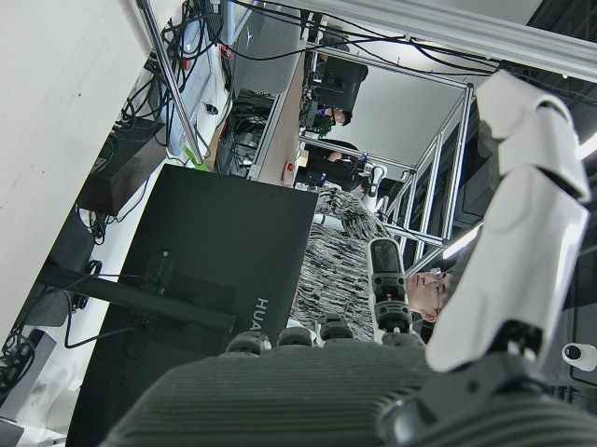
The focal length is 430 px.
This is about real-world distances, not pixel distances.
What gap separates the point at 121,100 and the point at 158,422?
26.61 inches

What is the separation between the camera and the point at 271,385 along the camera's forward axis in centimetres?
10.0

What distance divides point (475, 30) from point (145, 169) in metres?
0.645

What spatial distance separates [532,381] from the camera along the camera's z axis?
0.264 feet

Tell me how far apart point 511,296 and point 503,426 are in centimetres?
2.8

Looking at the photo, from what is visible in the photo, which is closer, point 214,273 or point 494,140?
point 494,140

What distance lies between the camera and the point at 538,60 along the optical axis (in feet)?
2.442

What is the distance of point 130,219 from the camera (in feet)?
3.251

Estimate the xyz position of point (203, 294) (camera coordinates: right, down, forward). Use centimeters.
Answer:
(-16.7, 11.9, 75.3)

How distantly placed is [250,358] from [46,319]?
30.49 inches

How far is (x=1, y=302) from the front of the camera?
1.712ft

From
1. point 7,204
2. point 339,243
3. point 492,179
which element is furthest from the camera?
point 339,243

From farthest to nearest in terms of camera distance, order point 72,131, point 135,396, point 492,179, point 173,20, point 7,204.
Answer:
point 173,20 > point 135,396 > point 72,131 > point 7,204 > point 492,179

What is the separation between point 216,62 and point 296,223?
725mm

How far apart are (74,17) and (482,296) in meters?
0.590

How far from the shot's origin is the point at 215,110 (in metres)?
1.365

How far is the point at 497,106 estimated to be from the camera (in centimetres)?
13.2

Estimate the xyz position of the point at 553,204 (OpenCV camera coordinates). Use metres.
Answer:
(0.059, -0.005, 0.101)

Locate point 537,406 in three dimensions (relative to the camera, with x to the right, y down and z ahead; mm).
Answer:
(42, 32, 76)

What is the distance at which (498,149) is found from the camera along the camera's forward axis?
12.0 cm

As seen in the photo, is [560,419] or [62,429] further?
[62,429]

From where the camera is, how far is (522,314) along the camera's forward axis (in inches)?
3.59

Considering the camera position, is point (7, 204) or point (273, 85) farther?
point (273, 85)
